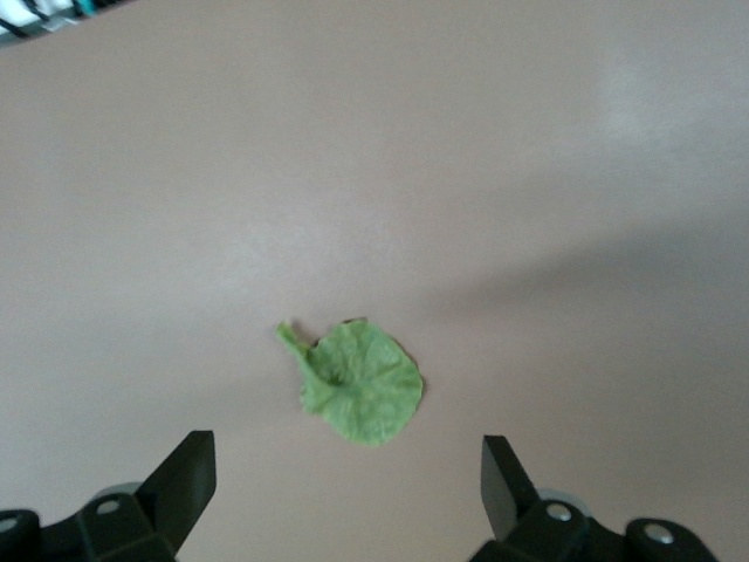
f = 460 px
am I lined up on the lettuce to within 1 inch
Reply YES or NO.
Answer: NO
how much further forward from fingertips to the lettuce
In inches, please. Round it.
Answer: 10
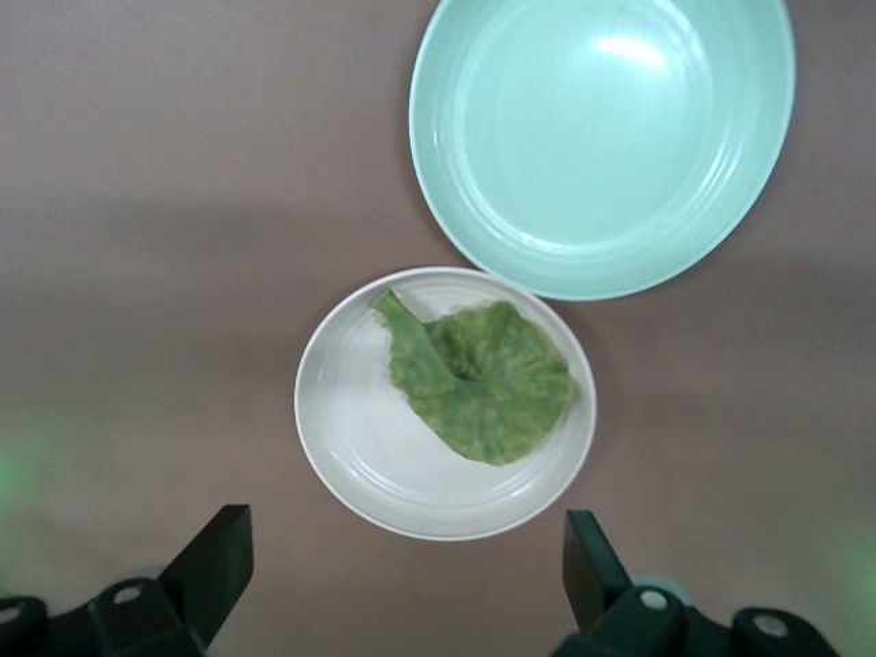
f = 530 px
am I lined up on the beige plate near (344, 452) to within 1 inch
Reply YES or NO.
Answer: NO
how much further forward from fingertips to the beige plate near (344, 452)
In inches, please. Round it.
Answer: 8
